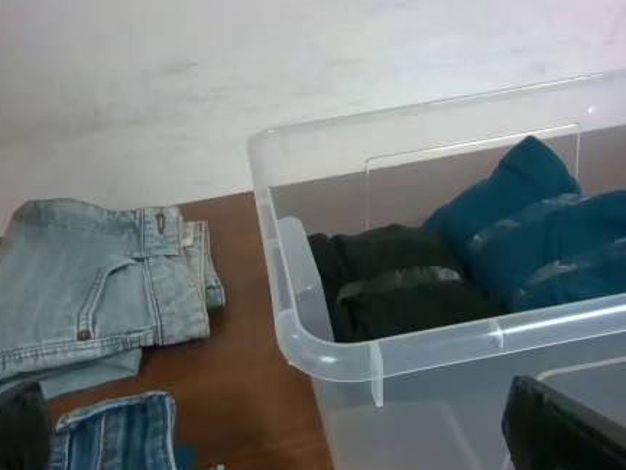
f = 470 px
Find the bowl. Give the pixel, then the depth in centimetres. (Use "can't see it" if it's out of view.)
can't see it
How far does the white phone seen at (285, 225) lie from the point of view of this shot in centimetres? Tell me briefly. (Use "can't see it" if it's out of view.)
can't see it
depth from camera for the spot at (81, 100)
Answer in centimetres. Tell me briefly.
It's roughly 54.4 centimetres from the lens.
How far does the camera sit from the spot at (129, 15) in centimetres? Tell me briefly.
The camera is 51.6 centimetres from the spot at (129, 15).
